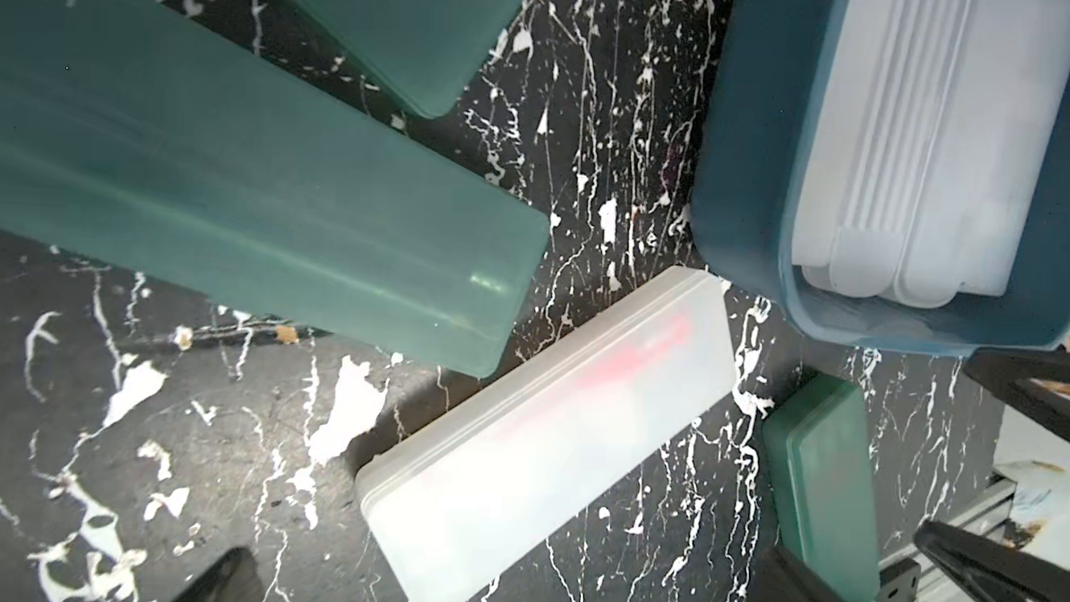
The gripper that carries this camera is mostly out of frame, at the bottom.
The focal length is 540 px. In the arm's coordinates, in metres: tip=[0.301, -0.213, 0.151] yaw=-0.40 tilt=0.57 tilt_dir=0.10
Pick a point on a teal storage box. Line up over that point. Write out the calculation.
Teal storage box: at (26, 100)
Going straight down, the gripper lands at: (340, 340)
Offset right in the picture ≈ -0.079 m
Offset up in the picture ≈ 0.081 m
Picture right, in the arm's axes = (cos(yaw), sin(yaw)) = (cos(-0.40), sin(-0.40)) = (0.921, -0.389)
Picture up, in the arm's axes = (-sin(yaw), cos(yaw)) = (0.389, 0.921)
Move = offset right × picture right + offset up × picture up = -0.079 × (0.921, -0.389) + 0.081 × (0.389, 0.921) = (-0.041, 0.105) m
Target = tip + move = (0.301, -0.213) + (-0.041, 0.105) = (0.260, -0.108) m
Length of the move = √((-0.041)² + 0.105²) = 0.113 m
Lined up already (within 0.02 m)? 0.113 ≥ 0.02, so no
